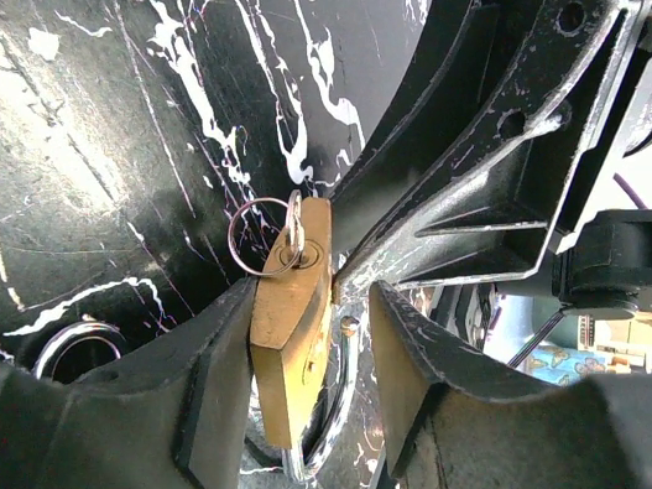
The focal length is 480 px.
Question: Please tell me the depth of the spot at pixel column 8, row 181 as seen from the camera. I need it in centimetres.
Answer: Close to 9.6cm.

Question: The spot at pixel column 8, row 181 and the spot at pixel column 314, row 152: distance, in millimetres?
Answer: That's roughly 121mm.

